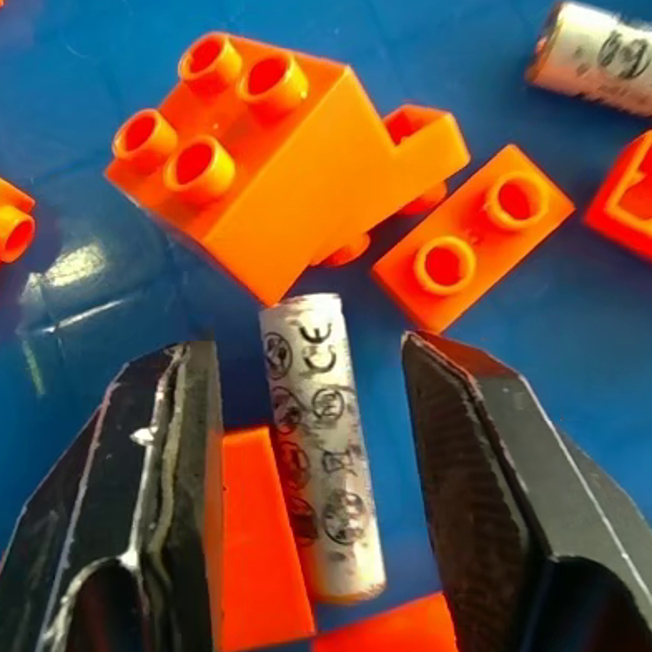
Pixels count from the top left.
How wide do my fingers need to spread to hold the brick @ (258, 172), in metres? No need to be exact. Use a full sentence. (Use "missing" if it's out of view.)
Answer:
To fit around the brick @ (258, 172), the fingers should spread 0.04m.
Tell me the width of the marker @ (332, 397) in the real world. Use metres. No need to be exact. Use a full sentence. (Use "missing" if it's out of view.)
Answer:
missing
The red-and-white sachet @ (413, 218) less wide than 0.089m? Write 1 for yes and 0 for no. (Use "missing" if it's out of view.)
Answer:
missing
